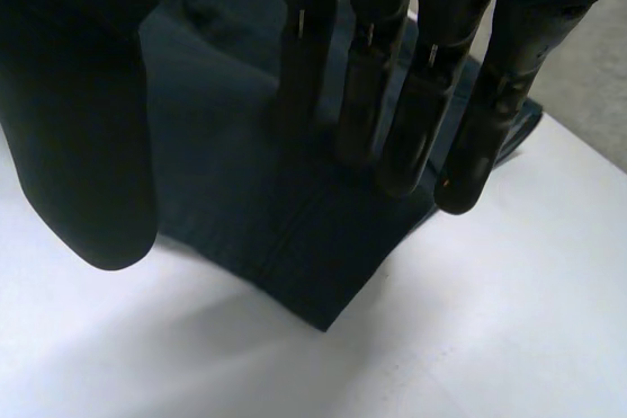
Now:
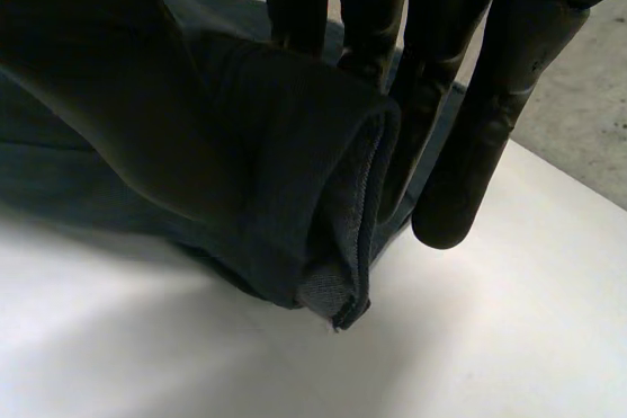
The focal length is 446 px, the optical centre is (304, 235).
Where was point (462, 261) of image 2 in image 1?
[489, 233]
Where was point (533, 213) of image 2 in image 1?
[559, 195]
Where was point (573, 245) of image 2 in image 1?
[591, 225]
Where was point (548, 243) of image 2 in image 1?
[567, 223]
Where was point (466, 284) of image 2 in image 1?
[489, 251]
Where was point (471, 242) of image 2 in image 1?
[499, 218]
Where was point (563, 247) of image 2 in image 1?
[580, 226]
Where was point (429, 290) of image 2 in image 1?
[460, 253]
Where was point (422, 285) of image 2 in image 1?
[455, 249]
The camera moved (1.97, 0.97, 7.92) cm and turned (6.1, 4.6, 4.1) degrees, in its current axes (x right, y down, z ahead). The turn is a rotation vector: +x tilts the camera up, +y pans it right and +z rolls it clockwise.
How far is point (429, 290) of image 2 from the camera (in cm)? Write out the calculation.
Match in image 1: (460, 253)
Lens distortion: small
Corrected for the turn = (460, 253) rotated by (-6.1, -4.6, -4.1) degrees = (425, 290)
Shift in x = 425 - 429 = -4 px, too small to triangulate
Depth ≈ 21.2 cm
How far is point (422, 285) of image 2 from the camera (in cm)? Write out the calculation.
Match in image 1: (455, 249)
Lens distortion: small
Corrected for the turn = (455, 249) rotated by (-6.1, -4.6, -4.1) degrees = (419, 287)
Shift in x = 419 - 422 = -3 px, too small to triangulate
Depth ≈ 21.3 cm
